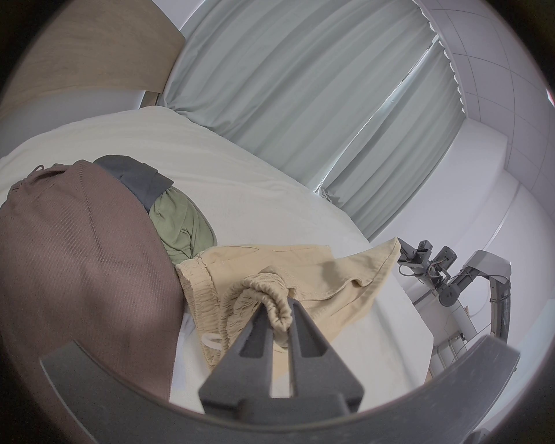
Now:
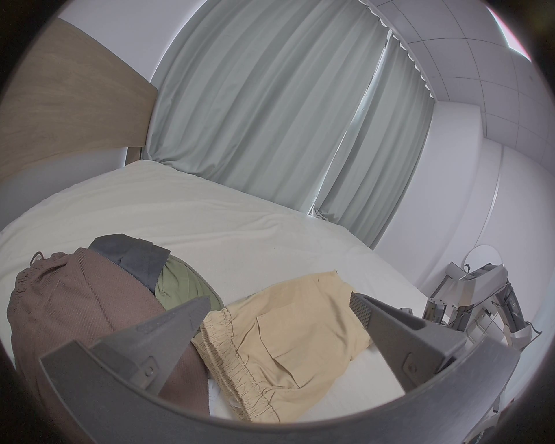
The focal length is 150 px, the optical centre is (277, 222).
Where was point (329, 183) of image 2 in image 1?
[341, 166]
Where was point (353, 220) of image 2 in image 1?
[357, 209]
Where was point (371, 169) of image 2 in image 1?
[387, 163]
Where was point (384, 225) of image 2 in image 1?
[385, 222]
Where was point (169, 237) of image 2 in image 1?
[175, 172]
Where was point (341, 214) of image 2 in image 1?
[346, 199]
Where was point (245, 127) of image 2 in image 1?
[269, 90]
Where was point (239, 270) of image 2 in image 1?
[238, 217]
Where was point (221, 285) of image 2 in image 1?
[218, 226]
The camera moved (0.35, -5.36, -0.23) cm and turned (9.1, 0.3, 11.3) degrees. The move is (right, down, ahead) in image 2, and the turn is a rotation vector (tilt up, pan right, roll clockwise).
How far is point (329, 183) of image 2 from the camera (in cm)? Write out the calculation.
Match in image 1: (341, 166)
Lens distortion: too large to triangulate
Estimated depth ≈ 133.8 cm
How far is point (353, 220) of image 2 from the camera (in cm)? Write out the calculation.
Match in image 1: (357, 209)
Lens distortion: too large to triangulate
Estimated depth ≈ 167.9 cm
